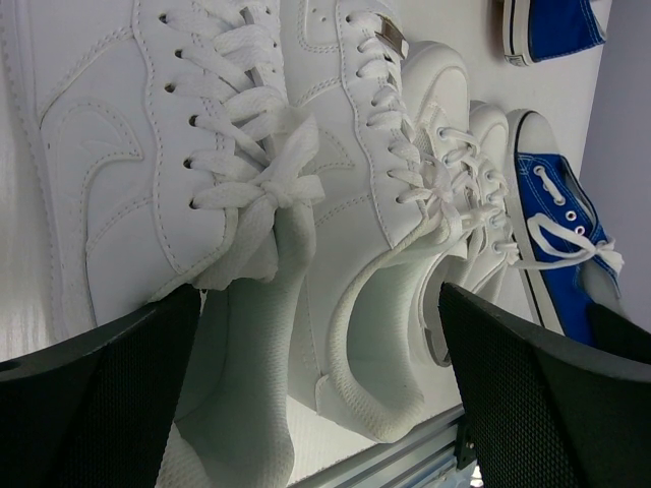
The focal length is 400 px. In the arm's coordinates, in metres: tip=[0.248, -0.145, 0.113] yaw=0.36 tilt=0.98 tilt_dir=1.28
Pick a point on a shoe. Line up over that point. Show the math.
Shoe: pixel (571, 264)
Going straight down, the gripper lands at: (302, 290)
Error right in the image ~ 0.330 m
Error up in the image ~ -0.034 m (measured parallel to the ground, though from here the point appears above the landing spot)
Image right, in the arm's axes = (cos(yaw), sin(yaw)) = (cos(0.36), sin(0.36)) = (0.936, 0.352)
Image up, in the arm's axes = (-sin(yaw), cos(yaw)) = (-0.352, 0.936)
Move = error right * image right + error up * image up = 0.330 * (0.936, 0.352) + (-0.034) * (-0.352, 0.936) = (0.321, 0.084) m
New position = tip + move = (0.248, -0.145) + (0.321, 0.084) = (0.569, -0.061) m
Distance to move = sqrt(0.321**2 + 0.084**2) = 0.332 m
Lined up before the move (within 0.02 m)? 0.332 >= 0.02, so no
